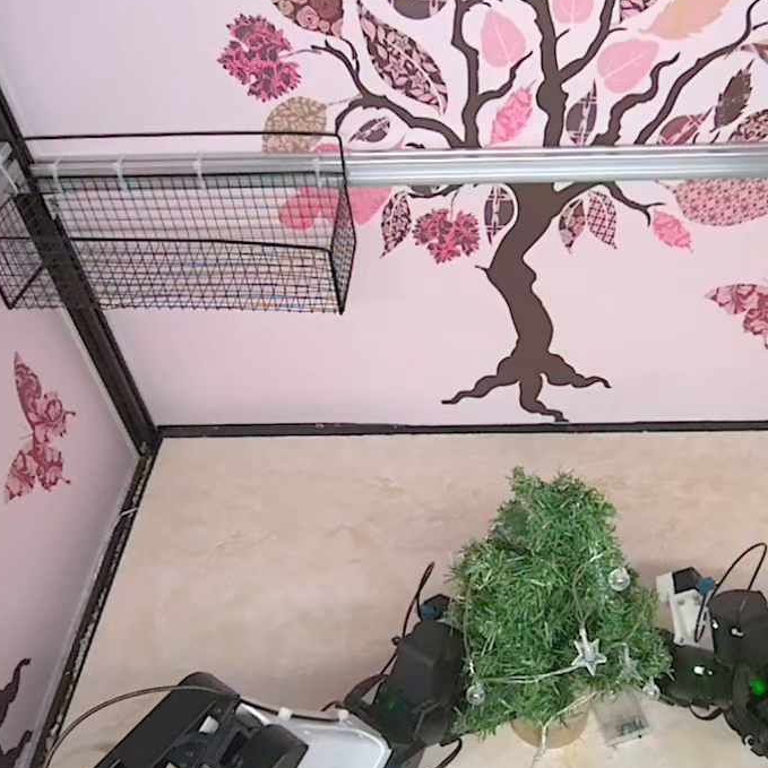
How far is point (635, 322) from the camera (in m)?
1.168
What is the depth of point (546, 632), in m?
0.699
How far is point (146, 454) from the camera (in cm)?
125.9
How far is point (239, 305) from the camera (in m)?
0.894
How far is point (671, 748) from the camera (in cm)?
92.3
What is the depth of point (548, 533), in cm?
65.2
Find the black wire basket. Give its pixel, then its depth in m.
(286, 244), 0.829 m
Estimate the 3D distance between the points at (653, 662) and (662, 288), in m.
0.581
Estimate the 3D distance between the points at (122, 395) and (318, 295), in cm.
46.4
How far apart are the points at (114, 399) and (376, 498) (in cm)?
40.7
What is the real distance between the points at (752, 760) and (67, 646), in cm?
85.9
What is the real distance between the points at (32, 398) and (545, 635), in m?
0.716
